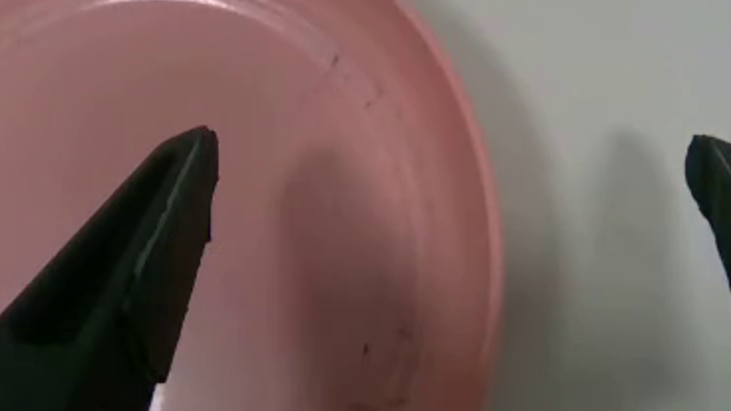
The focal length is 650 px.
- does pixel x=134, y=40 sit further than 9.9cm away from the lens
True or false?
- True.
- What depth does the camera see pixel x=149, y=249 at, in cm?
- 9.1cm from the camera.
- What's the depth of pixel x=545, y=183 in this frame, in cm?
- Around 17.0cm.
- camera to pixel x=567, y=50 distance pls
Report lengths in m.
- 0.179m.
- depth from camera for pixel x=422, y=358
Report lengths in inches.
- 6.0in or so.
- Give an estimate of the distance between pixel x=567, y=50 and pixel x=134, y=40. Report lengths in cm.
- I get 12.3cm.
